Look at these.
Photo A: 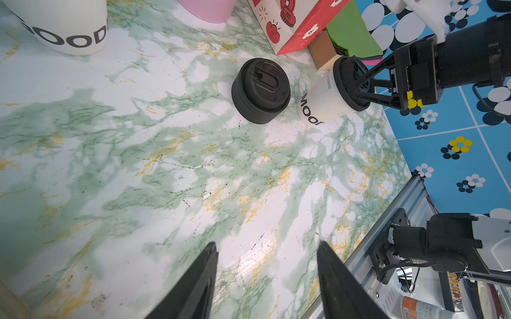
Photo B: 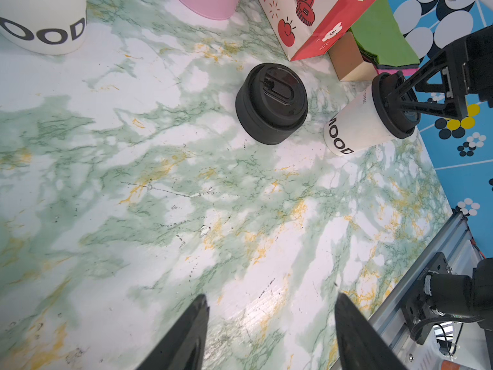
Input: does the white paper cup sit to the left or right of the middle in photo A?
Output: Left
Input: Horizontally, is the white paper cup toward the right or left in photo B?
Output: Left
